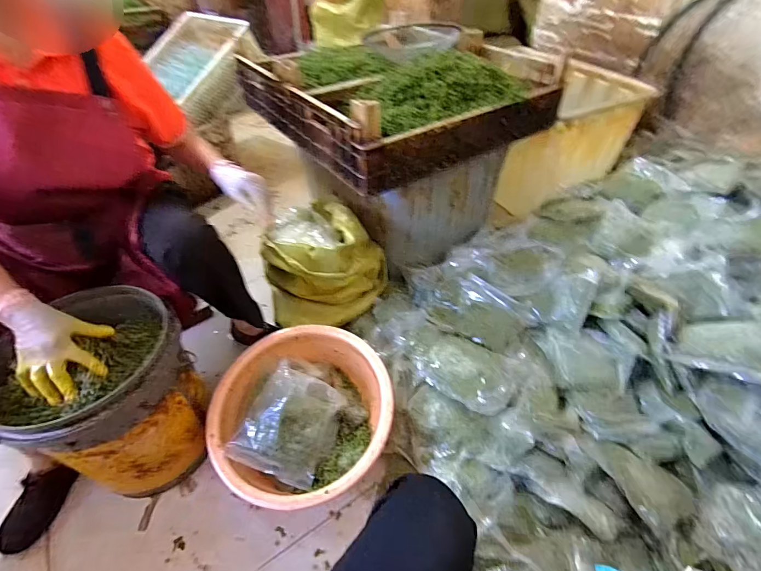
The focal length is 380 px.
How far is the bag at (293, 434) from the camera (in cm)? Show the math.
Edges: (318, 377), (264, 473)
Physical span ≈ 23.4 cm
Span in the image = √((318 - 264)² + (473 - 377)²) = 110 px
Depth = focal length · physical span / span in the image = 380 · 23.4 / 110 = 80.8 cm
